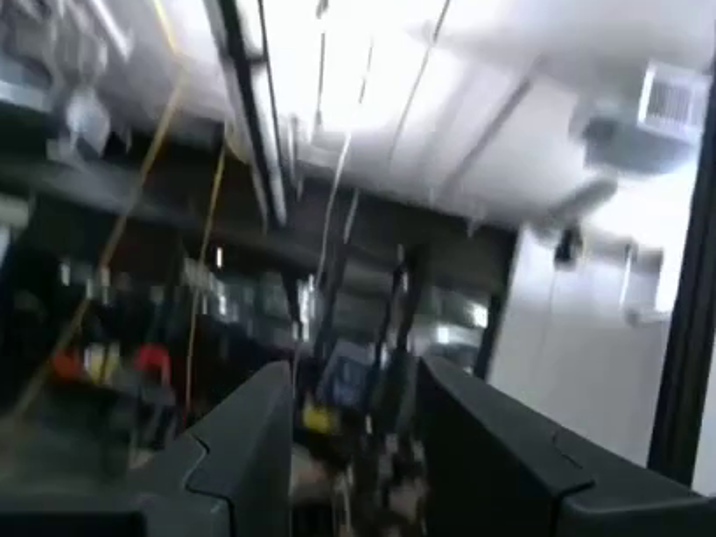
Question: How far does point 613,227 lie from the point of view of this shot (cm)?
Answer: 413.5

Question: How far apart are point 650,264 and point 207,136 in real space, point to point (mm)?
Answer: 3460

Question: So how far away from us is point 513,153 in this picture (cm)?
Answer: 345.7

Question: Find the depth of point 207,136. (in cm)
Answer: 435.3

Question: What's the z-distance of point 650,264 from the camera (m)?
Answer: 4.413

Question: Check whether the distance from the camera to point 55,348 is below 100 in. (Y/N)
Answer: N

